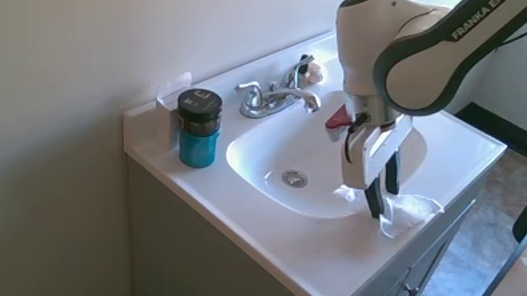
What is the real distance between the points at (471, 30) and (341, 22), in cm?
19.0
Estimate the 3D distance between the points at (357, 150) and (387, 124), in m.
0.08
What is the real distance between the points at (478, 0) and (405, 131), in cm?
31.7
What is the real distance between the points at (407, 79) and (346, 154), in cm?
15.7
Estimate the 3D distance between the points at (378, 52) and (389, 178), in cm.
25.5
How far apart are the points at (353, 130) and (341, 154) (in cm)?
4.0
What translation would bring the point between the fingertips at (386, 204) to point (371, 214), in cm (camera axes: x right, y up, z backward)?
-3.0, -1.4, 2.4
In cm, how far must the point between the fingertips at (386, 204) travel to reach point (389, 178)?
4.5
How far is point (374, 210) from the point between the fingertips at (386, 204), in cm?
4.5
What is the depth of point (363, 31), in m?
0.69
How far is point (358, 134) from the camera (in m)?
0.75
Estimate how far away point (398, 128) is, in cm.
82.7
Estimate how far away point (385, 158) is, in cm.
80.1
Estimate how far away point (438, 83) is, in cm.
59.9
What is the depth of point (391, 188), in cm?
89.8
